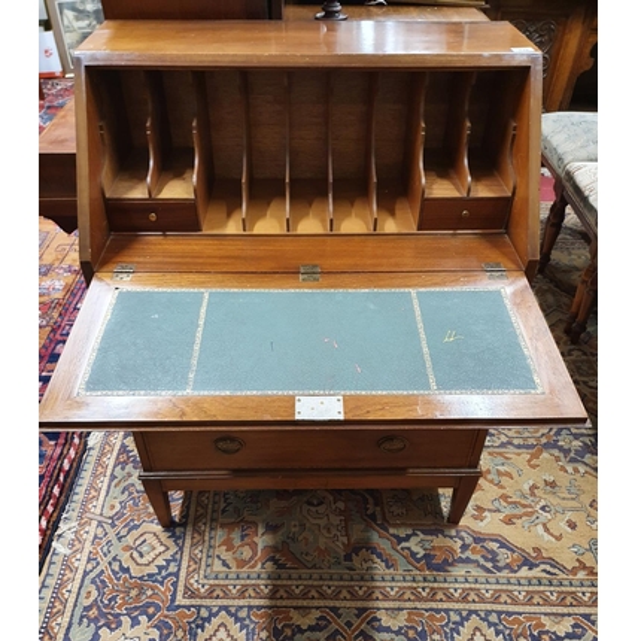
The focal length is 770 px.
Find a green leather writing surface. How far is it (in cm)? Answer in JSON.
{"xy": [309, 343], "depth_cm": 114.7}
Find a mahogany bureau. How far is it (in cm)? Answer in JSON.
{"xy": [307, 254], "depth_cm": 128.6}
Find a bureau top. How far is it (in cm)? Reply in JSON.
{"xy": [303, 43], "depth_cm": 124.2}
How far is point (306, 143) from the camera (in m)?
1.393
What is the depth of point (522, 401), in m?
1.068
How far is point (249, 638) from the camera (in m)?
1.391
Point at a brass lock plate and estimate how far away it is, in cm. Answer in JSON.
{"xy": [319, 407], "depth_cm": 106.1}
